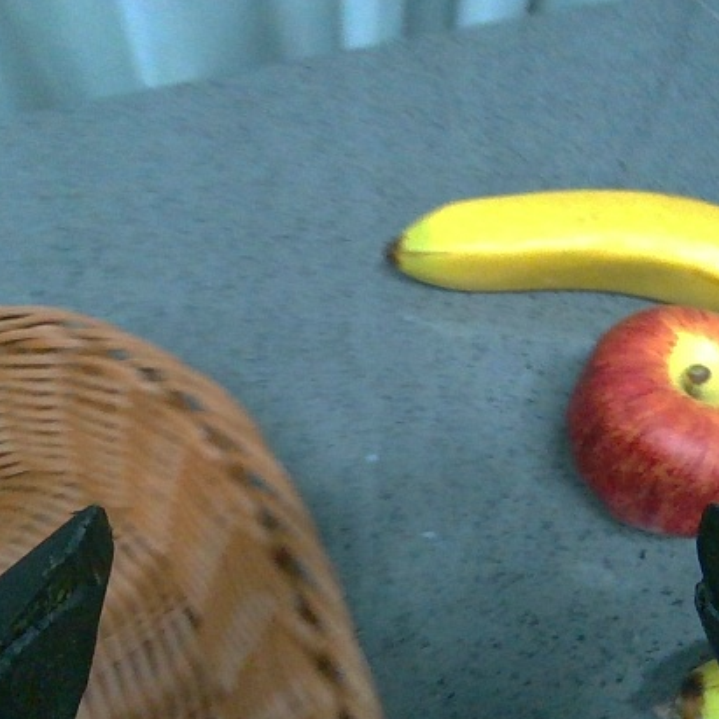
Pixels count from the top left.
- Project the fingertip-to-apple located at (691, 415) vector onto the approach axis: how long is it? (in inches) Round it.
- 3 inches
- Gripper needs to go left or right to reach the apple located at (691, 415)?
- Right
